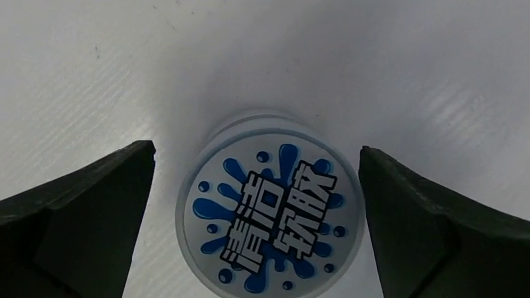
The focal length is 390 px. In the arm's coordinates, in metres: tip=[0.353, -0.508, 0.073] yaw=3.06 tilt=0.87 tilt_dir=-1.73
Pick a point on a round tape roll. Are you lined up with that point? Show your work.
Round tape roll: pixel (270, 220)
Spot straight below the gripper: (254, 152)
Error right in the image ≈ 0.005 m
Error up in the image ≈ -0.020 m
Image right, in the arm's axes = (cos(yaw), sin(yaw)) = (cos(3.06), sin(3.06)) = (-0.997, 0.082)
Image up, in the arm's axes = (-sin(yaw), cos(yaw)) = (-0.082, -0.997)
Move = error right × image right + error up × image up = 0.005 × (-0.997, 0.082) + (-0.020) × (-0.082, -0.997) = (-0.003, 0.020) m
New position = tip + move = (0.353, -0.508) + (-0.003, 0.020) = (0.350, -0.488) m
Length of the move = √((-0.003)² + 0.020²) = 0.02022 m
Lined up (within 0.02 m)? 0.02022 ≥ 0.02, so no
